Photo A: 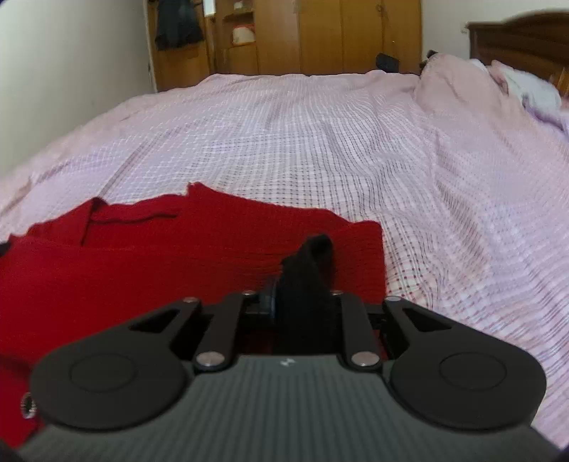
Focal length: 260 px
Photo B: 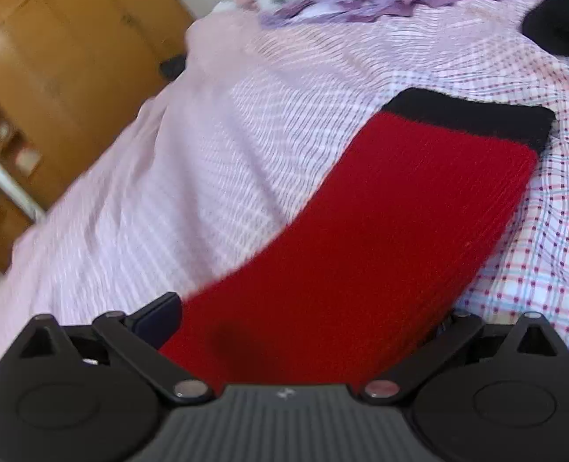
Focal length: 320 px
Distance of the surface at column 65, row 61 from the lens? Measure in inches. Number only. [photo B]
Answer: 68.5
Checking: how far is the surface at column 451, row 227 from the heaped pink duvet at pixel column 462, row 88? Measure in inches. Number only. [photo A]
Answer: 31.0
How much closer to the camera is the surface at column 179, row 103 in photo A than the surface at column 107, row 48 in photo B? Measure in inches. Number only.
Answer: 44.0
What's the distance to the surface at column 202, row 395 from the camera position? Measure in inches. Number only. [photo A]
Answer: 1.7
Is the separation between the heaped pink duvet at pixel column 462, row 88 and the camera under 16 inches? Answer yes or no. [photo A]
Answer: No.
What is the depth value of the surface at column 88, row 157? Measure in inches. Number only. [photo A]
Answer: 16.8
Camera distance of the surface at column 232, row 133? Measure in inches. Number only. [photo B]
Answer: 12.6
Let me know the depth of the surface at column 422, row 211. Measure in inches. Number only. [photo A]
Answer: 8.8
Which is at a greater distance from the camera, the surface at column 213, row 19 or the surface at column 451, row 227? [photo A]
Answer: surface at column 213, row 19
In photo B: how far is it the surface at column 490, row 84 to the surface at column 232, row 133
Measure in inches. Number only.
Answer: 9.6
